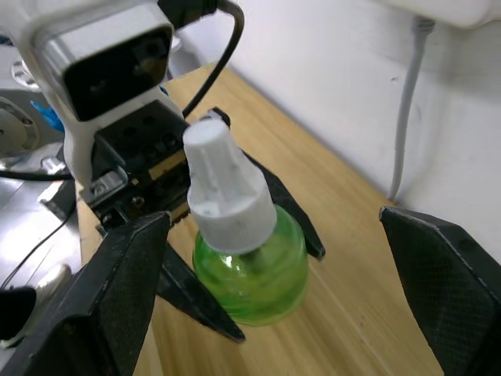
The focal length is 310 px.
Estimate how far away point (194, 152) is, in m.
0.080
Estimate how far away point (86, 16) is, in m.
0.088
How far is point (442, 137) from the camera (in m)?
0.213
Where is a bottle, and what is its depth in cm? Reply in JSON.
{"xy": [249, 254], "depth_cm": 10.0}
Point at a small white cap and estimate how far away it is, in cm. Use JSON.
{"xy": [230, 203], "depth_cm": 8.9}
